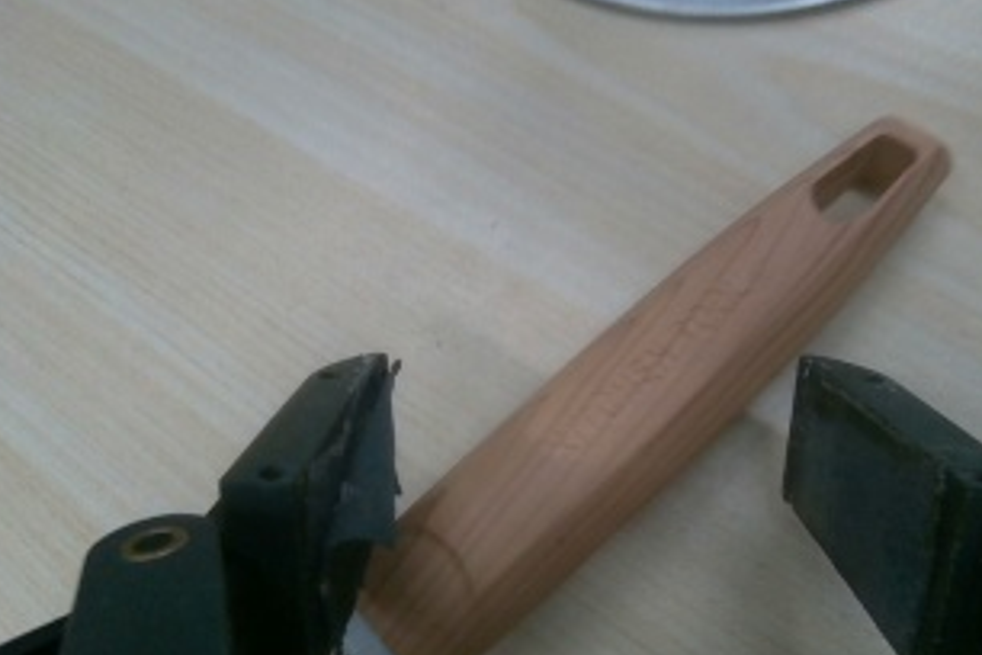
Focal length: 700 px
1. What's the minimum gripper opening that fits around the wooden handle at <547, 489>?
roughly 23 mm
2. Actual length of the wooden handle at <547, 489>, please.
roughly 120 mm
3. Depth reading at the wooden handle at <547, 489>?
roughly 101 mm
